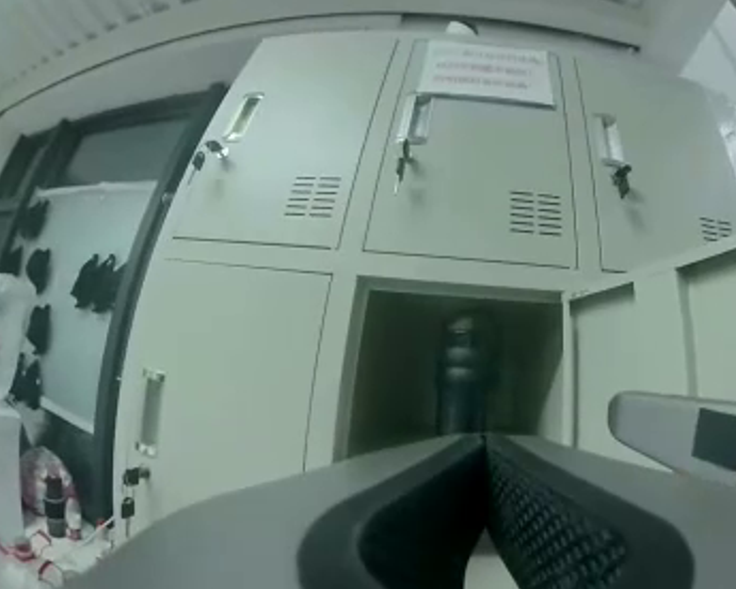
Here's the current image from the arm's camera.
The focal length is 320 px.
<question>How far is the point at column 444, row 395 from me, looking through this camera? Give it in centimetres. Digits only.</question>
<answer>40.3</answer>
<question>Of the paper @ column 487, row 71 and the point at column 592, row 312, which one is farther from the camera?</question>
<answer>paper @ column 487, row 71</answer>
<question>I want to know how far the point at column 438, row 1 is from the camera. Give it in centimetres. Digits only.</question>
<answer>111.3</answer>
